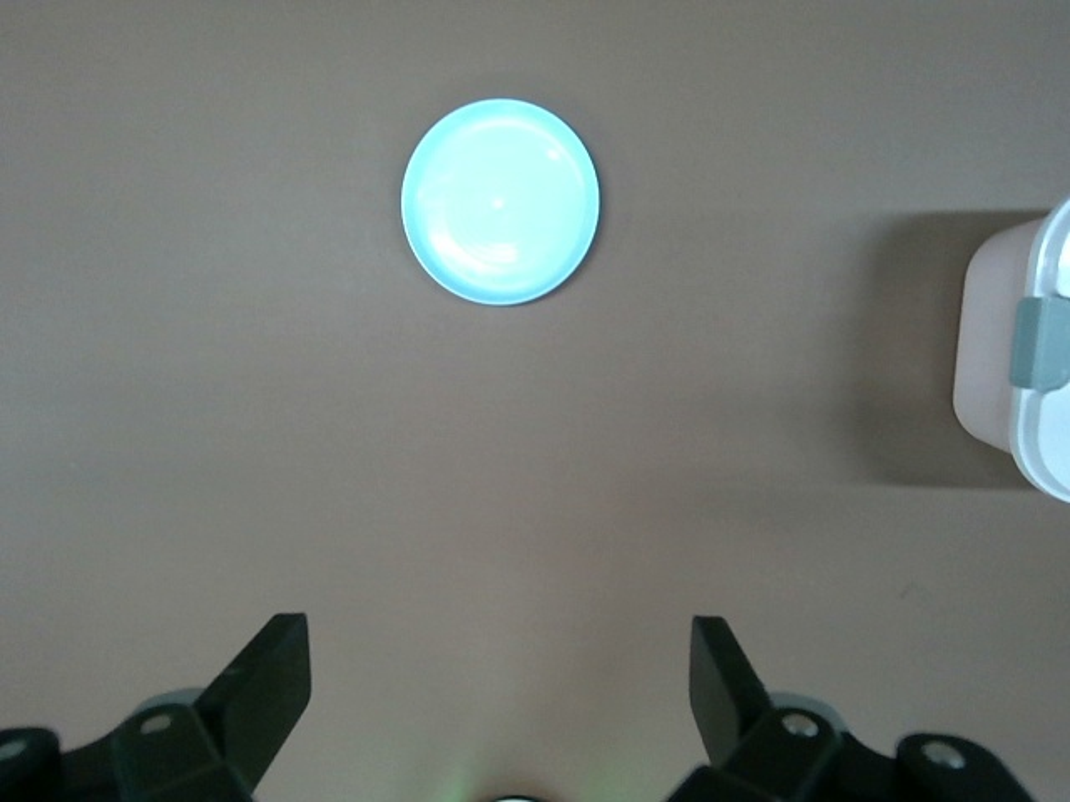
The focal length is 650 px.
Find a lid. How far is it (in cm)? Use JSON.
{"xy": [1042, 329], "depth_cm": 44.9}
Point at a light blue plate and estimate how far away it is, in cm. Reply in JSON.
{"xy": [499, 187], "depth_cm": 61.4}
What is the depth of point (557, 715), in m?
0.695
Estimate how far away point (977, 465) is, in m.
0.620
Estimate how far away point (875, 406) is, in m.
0.620
